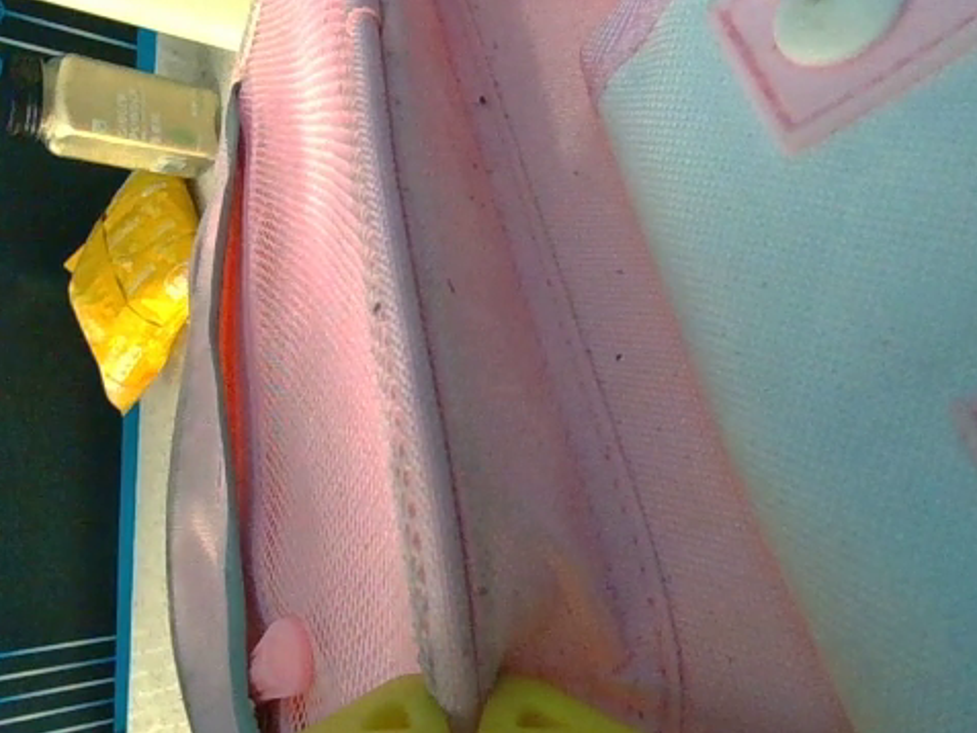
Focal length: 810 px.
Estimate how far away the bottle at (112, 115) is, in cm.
42.2
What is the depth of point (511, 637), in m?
0.090
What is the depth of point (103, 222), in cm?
48.8
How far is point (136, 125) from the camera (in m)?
0.422
